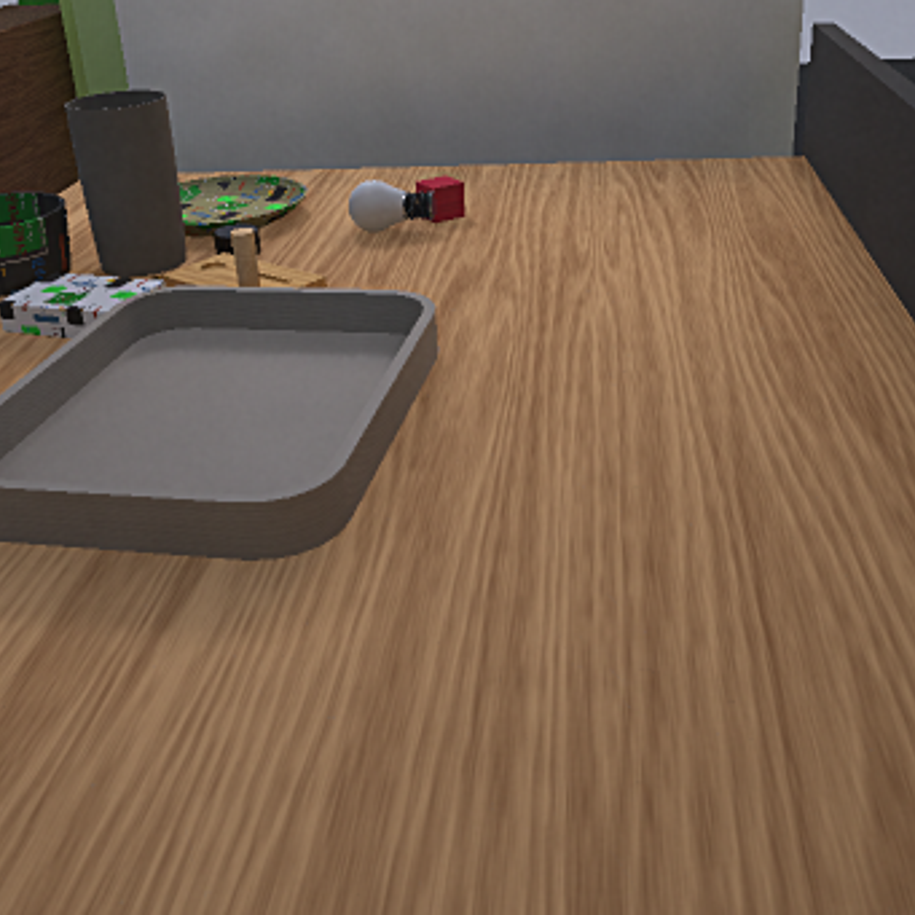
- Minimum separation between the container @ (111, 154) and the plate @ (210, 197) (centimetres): 1.4 cm
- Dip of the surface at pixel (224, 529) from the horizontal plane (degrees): 90 degrees
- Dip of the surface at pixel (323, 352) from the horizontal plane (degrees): 0 degrees
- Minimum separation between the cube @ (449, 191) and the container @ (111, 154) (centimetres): 21.9 cm
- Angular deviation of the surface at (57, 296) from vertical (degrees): 88 degrees
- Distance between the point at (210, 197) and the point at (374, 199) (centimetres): 24.0 cm
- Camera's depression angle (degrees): 28 degrees
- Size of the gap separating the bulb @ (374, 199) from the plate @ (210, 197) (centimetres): 6.3 cm
